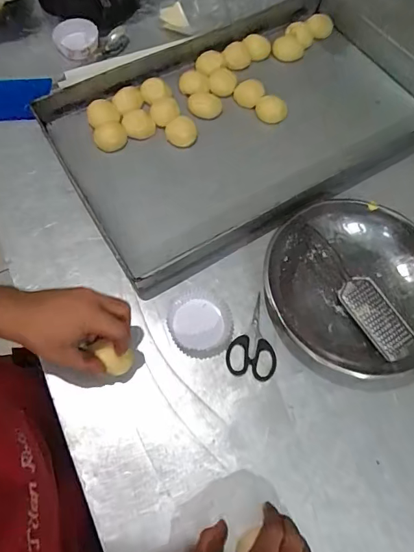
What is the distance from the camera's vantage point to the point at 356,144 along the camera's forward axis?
68.2 centimetres

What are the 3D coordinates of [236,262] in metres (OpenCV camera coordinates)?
(0.041, -0.022, 0.593)

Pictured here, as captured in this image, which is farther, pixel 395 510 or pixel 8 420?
pixel 395 510

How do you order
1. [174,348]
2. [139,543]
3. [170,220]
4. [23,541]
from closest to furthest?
[23,541] < [139,543] < [174,348] < [170,220]

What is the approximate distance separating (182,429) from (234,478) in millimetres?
81

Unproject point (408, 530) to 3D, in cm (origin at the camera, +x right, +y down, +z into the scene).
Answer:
(22.2, 28.0, 50.0)

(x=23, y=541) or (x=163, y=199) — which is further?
(x=163, y=199)

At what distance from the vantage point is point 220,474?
50.5cm

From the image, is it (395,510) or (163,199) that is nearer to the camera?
(395,510)

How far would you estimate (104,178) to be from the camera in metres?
0.639

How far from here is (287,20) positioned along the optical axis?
2.493 feet

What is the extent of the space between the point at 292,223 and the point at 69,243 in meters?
0.324

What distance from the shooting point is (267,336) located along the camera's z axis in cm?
56.5

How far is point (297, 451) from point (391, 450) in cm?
11.2

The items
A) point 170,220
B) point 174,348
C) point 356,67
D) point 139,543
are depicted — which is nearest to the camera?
point 139,543

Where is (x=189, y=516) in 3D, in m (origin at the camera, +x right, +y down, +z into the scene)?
(-0.022, 0.266, 0.485)

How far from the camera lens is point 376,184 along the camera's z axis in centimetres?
67.2

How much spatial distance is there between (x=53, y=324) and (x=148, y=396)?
0.179 m

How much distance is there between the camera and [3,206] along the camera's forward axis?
24.13 inches

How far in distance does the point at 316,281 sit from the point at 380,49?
0.478 meters

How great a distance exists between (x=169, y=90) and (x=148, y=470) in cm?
56.1

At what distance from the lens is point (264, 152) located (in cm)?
67.5

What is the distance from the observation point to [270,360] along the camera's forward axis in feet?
1.813
